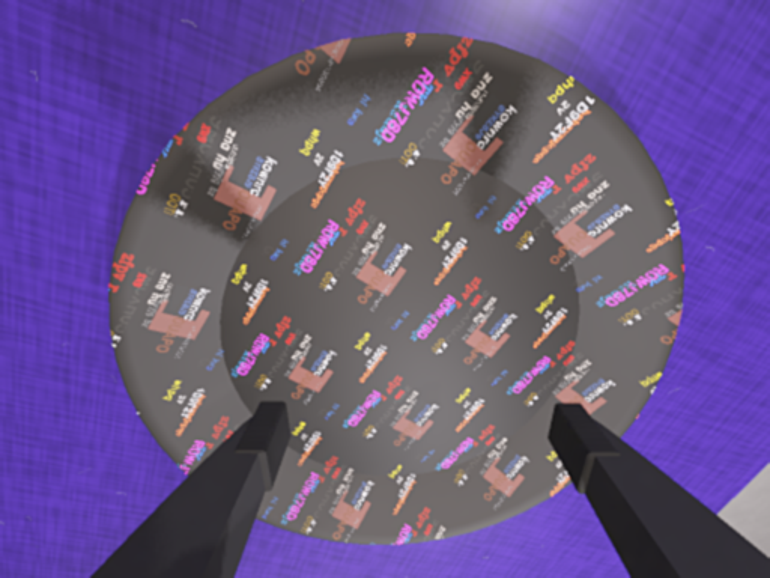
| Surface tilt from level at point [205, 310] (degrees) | 23 |
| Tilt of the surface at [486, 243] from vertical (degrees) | 90 |
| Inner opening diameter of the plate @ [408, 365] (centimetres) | 27.2 |
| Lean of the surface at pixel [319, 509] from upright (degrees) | 67 |
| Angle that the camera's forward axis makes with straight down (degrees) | 22 |
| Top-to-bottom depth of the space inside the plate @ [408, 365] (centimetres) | 1.7 |
